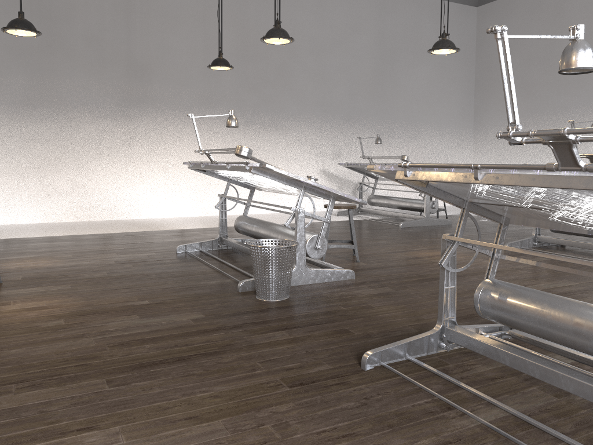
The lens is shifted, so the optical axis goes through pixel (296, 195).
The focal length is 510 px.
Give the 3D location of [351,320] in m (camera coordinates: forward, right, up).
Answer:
(2.99, 0.32, -0.73)

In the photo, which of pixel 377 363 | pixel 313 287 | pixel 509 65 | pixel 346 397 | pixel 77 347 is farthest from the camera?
pixel 313 287

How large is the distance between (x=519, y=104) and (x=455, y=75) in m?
1.49

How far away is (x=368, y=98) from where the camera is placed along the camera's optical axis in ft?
33.1

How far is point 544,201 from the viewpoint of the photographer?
6.42ft

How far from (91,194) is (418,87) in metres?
6.73

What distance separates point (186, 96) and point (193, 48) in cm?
79

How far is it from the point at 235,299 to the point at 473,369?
1649 millimetres

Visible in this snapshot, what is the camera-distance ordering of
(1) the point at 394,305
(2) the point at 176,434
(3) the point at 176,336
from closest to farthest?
1. (2) the point at 176,434
2. (3) the point at 176,336
3. (1) the point at 394,305

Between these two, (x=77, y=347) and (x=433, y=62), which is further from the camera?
(x=433, y=62)

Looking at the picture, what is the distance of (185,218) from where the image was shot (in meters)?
8.28

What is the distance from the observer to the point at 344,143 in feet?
32.5

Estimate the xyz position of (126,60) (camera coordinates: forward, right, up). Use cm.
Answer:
(796, -264, 210)

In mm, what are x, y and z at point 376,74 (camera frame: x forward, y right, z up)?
(10162, 1589, 2401)

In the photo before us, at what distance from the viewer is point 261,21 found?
8.96m

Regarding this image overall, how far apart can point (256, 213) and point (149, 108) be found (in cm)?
256

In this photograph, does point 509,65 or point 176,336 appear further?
point 176,336

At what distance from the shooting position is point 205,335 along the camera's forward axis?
2.72m

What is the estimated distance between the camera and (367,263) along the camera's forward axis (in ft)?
15.4

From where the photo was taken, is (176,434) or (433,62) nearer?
(176,434)

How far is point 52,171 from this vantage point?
758cm

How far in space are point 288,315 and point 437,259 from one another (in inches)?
91.7

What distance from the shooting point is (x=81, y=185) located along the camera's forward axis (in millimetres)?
7783
